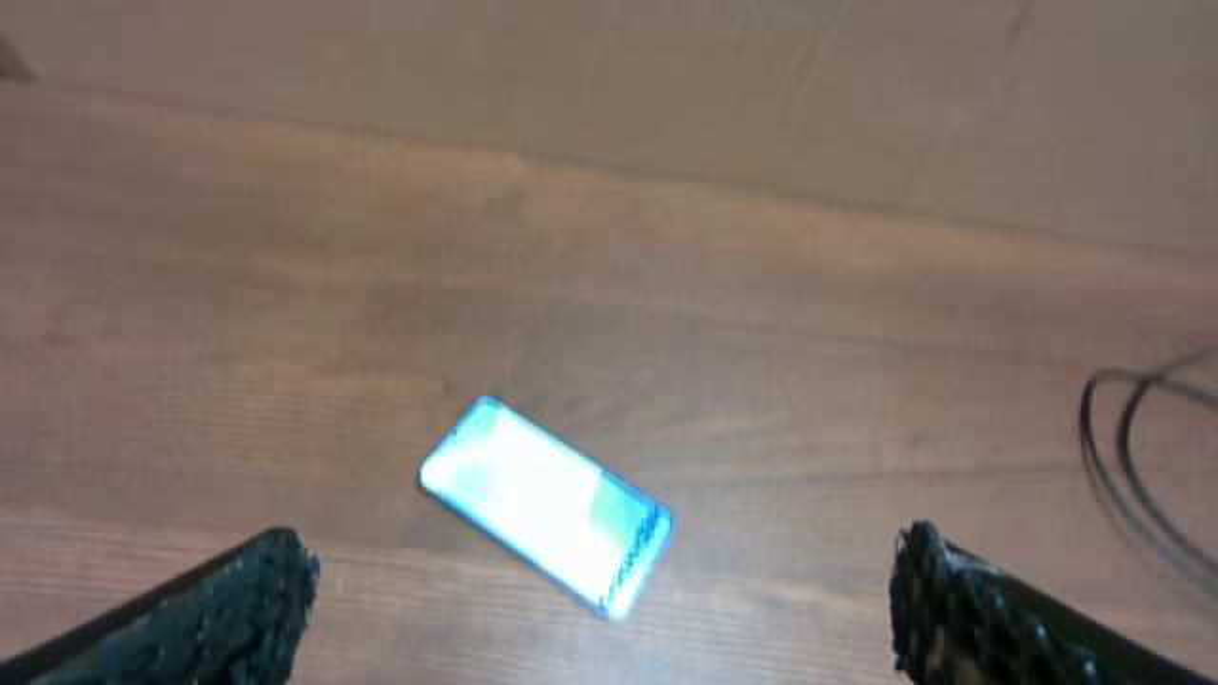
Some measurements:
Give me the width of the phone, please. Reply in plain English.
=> The real width of the phone is roughly 0.074 metres.
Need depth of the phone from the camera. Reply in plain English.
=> From the viewpoint of this photo, the phone is 0.400 metres away.
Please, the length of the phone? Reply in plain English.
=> The true length of the phone, not its pixel size, is 0.159 metres.
